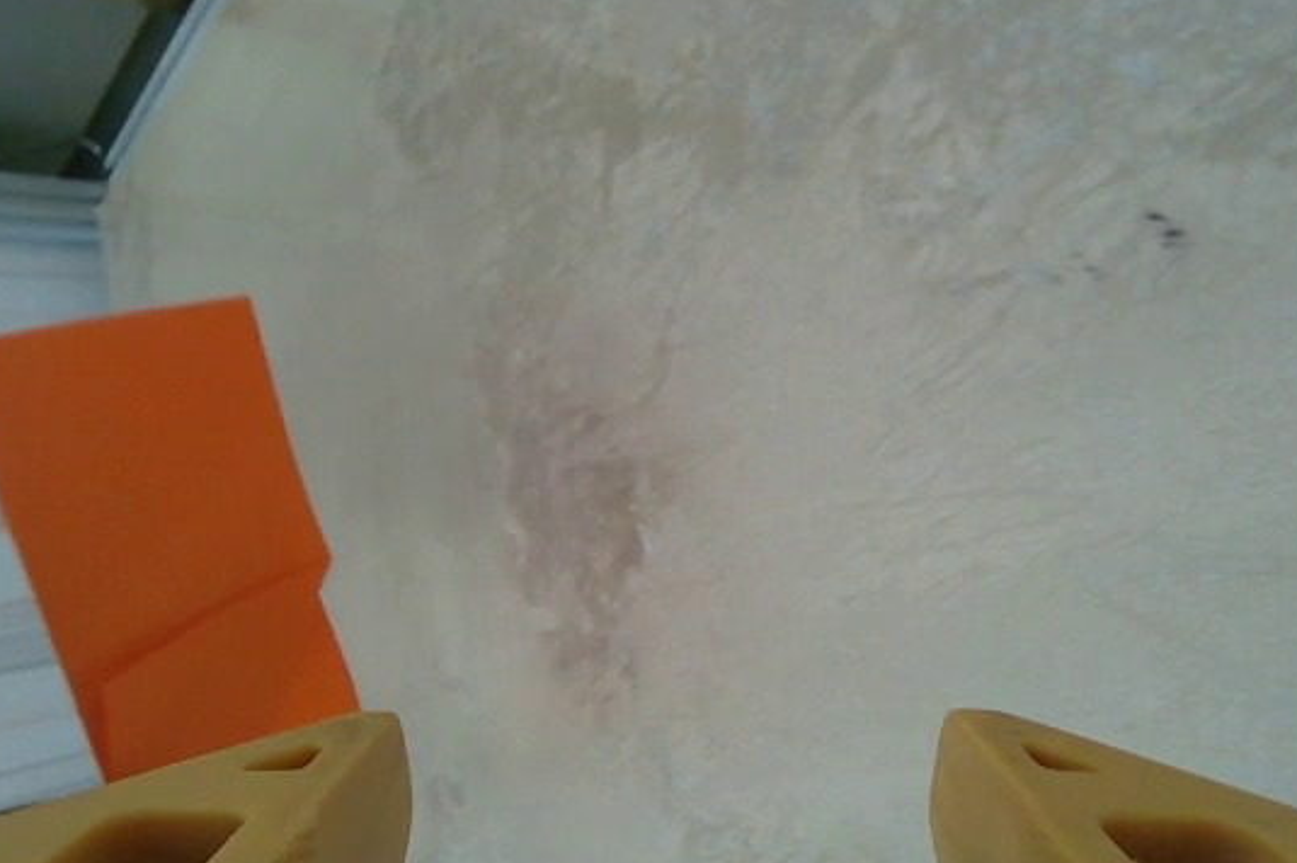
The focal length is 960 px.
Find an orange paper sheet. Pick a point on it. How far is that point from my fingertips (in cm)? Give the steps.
Where the fingertips would meet: pixel (672, 755), depth ≈ 9.4 cm
Orange paper sheet: pixel (129, 430), depth ≈ 29.0 cm
Ahead = object depth − fingertip depth = 29.0 − 9.4 = 19.6 cm
Right of the fingertips ≈ -16.4 cm
Down from the fingertips ≈ -2.8 cm
Distance = √(ahead² + right² + down²) = √(19.6² + (-16.4)² + (-2.8)²) = 25.7 cm
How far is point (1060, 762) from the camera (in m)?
0.081
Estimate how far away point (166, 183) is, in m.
0.645
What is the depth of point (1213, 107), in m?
0.191
